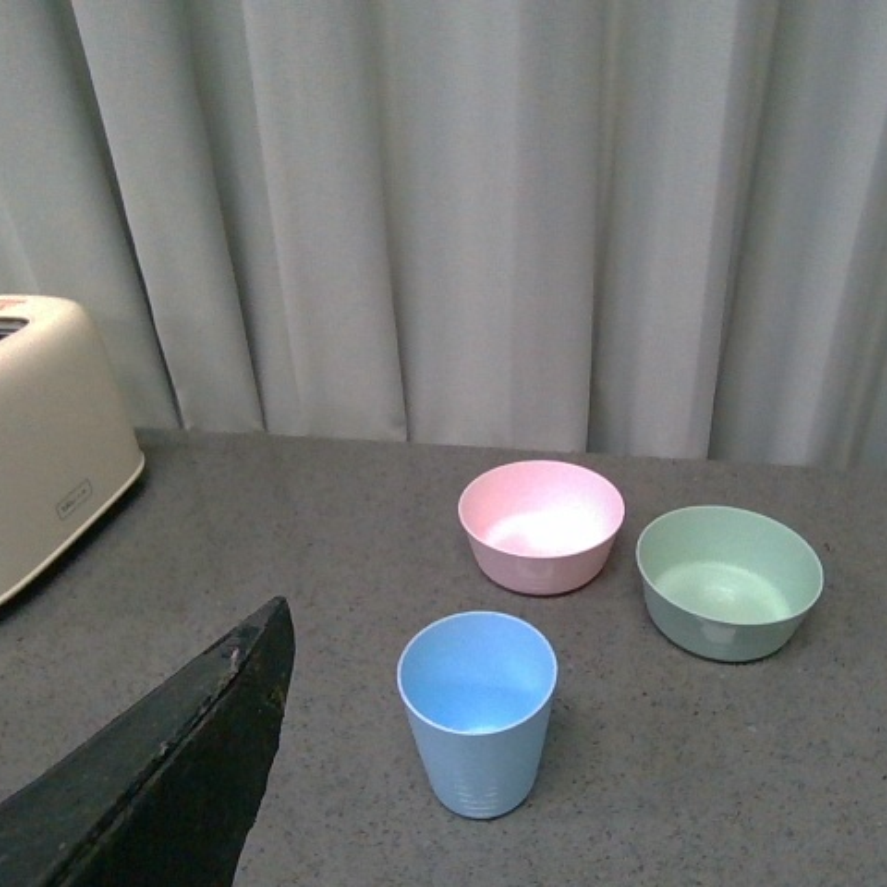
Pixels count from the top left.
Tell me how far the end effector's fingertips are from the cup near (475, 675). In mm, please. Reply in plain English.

roughly 319 millimeters

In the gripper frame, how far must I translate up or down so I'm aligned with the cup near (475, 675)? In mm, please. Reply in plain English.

Move 237 millimeters down.

